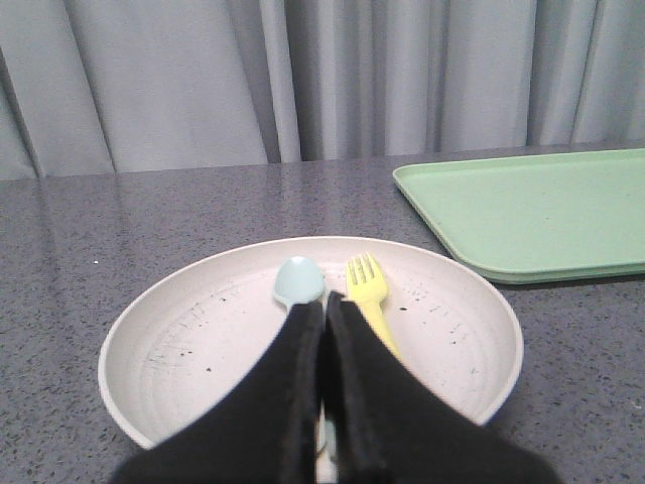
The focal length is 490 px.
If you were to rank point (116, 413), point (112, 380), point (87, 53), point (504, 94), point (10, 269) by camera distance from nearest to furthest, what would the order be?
1. point (116, 413)
2. point (112, 380)
3. point (10, 269)
4. point (87, 53)
5. point (504, 94)

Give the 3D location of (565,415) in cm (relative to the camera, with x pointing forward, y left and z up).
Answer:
(21.4, -10.4, -8.4)

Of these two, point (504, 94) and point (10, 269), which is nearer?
point (10, 269)

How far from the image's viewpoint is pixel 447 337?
10.44 inches

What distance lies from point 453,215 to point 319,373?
348mm

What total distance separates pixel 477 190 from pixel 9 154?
21.69 inches

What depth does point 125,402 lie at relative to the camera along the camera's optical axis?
0.207m

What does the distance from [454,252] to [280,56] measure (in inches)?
13.59

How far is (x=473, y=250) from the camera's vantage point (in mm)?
370

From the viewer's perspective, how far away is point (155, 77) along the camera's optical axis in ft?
1.923

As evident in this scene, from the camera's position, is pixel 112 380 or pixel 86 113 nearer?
pixel 112 380

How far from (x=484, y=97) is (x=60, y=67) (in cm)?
51.1

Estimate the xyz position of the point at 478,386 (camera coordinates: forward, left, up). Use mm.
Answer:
(221, -69, -74)

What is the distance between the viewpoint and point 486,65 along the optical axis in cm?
62.5

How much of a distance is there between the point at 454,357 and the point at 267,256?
143 mm

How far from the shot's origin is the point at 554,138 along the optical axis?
67.1 centimetres

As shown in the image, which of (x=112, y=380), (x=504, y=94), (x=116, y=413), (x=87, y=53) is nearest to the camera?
(x=116, y=413)

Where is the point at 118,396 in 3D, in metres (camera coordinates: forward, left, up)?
(0.206, 0.085, -0.073)

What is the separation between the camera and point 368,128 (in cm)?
65.1

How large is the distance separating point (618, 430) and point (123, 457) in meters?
0.205

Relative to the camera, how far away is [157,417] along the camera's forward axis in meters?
0.215

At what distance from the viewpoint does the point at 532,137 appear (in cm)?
68.1

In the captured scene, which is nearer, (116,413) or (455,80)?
(116,413)
